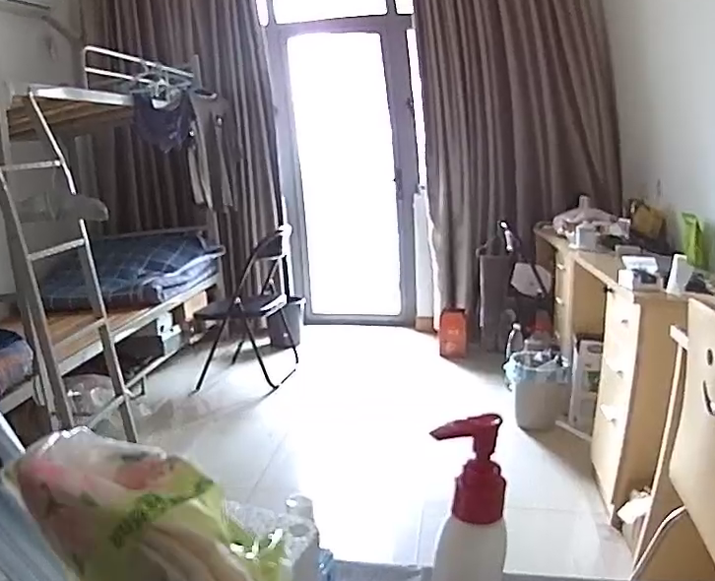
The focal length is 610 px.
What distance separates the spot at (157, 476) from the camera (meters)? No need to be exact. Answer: 0.1 m
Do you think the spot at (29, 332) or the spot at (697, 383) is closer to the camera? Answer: The spot at (697, 383)
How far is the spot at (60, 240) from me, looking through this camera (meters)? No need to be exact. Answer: 1.9 m
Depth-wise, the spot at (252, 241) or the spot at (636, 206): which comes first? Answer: The spot at (636, 206)
